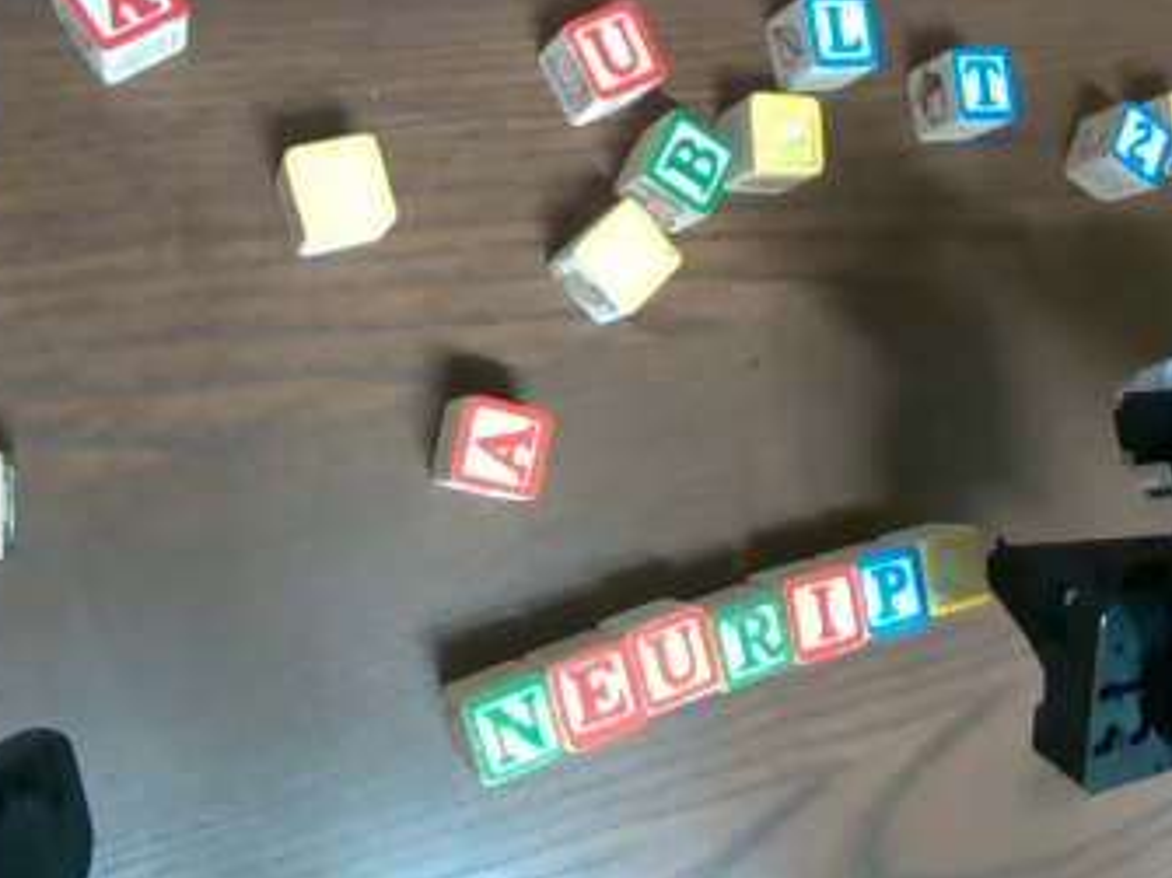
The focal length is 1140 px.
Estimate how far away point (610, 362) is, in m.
0.427
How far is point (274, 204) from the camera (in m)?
0.385
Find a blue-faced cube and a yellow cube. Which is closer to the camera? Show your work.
Blue-faced cube: at (963, 92), depth ≈ 46.0 cm
Yellow cube: at (334, 187), depth ≈ 36.2 cm
Depths: 36.2 < 46.0
Answer: yellow cube
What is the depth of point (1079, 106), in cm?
52.3
